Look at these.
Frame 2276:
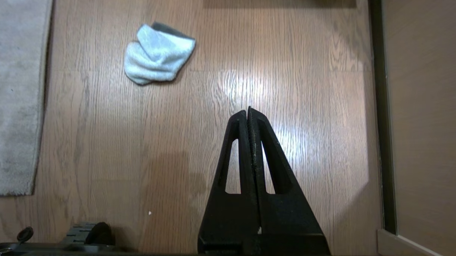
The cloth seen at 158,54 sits 611 millimetres from the camera.
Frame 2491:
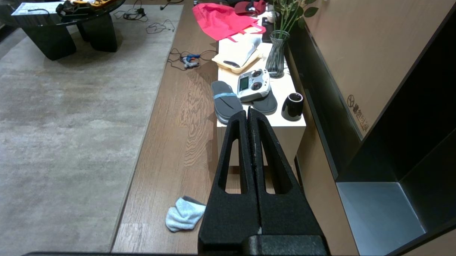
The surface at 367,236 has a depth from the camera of 735 millimetres.
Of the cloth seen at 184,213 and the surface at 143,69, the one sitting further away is the surface at 143,69.
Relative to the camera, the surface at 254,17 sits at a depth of 1719 millimetres.
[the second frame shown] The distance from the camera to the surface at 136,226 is 1117 millimetres.
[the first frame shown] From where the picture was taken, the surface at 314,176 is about 629 millimetres away.
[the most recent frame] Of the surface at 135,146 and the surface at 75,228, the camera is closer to the surface at 75,228.
